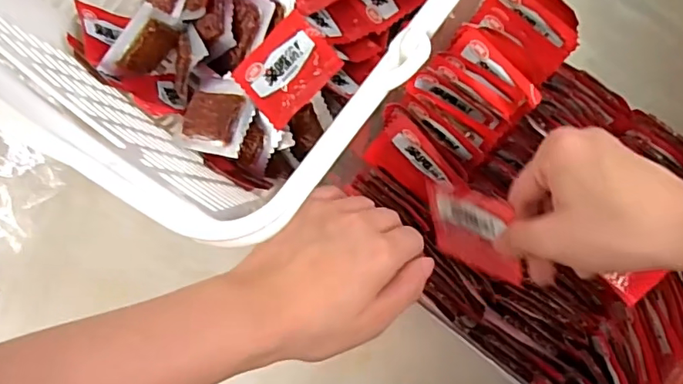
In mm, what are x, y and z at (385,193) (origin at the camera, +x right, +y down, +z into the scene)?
(34, 1, 429)

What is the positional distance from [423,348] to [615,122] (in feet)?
0.797

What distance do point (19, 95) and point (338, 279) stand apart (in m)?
0.185

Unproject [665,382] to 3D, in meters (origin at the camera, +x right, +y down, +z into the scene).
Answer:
(0.231, 0.135, 0.398)

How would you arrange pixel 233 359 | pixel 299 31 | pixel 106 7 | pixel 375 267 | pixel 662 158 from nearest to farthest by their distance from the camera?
1. pixel 233 359
2. pixel 375 267
3. pixel 299 31
4. pixel 662 158
5. pixel 106 7

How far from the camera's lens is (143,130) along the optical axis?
0.396 m

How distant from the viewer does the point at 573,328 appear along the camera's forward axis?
16.02 inches

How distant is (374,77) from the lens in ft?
0.863

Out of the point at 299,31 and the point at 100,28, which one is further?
the point at 100,28

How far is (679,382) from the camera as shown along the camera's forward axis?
15.36 inches

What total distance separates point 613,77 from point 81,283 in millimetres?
488

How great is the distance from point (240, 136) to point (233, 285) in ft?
0.506

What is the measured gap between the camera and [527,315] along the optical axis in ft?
1.358

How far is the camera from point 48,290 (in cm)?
47.5

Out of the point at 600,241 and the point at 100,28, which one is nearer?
the point at 600,241

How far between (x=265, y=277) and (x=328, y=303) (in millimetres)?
36

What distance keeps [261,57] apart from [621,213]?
25.9 centimetres

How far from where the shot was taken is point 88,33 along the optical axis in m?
0.443

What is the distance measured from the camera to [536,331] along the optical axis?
0.412 meters

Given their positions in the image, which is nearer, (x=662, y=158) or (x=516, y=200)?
(x=516, y=200)

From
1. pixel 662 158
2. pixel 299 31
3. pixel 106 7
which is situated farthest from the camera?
pixel 106 7

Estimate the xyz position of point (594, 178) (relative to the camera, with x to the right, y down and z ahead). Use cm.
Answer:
(12.1, -0.7, 26.3)

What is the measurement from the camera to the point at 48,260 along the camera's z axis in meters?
0.476
